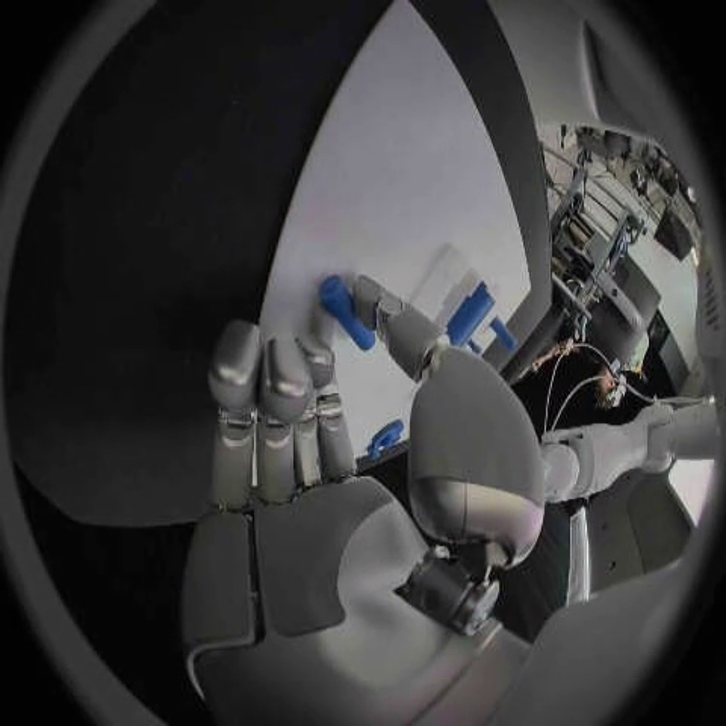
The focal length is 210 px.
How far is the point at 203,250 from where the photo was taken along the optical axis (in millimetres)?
72

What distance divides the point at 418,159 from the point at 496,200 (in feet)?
0.29

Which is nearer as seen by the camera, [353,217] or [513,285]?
[353,217]

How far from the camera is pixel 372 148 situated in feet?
0.24

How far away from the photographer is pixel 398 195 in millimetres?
95

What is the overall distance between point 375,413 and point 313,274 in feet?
0.63

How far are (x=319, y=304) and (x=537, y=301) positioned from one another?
495 mm

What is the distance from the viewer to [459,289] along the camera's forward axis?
0.17 metres

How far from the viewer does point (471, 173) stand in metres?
0.10

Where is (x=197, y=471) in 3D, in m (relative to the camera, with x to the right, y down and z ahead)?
(-0.186, 0.102, 0.180)

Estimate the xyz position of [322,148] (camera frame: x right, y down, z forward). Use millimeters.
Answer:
(-14, -72, 67)

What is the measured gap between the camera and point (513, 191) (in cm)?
12.2

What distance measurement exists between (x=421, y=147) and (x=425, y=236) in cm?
4.8

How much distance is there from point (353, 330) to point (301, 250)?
5.1 cm

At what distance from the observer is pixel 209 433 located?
0.497 feet

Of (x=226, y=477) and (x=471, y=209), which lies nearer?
(x=226, y=477)

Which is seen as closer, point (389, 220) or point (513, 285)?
point (389, 220)

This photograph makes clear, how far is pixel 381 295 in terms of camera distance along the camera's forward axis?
0.11m

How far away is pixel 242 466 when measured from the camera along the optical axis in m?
0.08

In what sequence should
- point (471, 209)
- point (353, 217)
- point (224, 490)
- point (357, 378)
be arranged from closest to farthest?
point (224, 490) → point (353, 217) → point (471, 209) → point (357, 378)

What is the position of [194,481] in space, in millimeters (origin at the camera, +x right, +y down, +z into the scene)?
(-205, 121, 190)

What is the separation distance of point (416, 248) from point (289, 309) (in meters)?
0.09

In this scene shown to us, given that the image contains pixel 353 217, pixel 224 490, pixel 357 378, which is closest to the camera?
pixel 224 490
